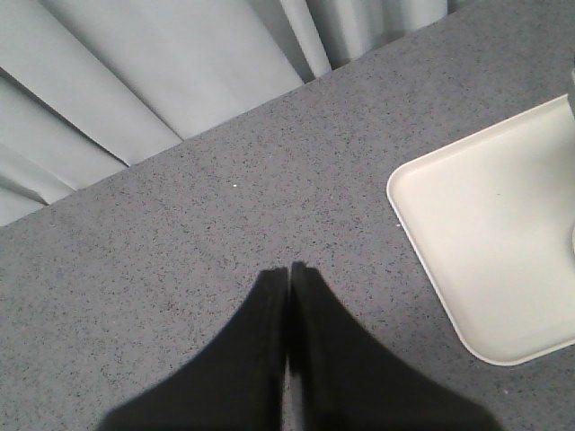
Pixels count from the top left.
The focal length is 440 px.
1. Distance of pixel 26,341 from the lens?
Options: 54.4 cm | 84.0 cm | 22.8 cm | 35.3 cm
54.4 cm
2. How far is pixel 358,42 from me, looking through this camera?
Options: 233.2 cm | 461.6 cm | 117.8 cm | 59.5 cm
59.5 cm
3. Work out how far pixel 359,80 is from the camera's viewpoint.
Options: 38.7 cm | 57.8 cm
57.8 cm
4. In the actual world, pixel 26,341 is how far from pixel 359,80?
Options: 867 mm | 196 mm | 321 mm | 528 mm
528 mm
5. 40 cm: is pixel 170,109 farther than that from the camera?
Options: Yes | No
Yes
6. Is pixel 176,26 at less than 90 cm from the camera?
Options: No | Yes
Yes
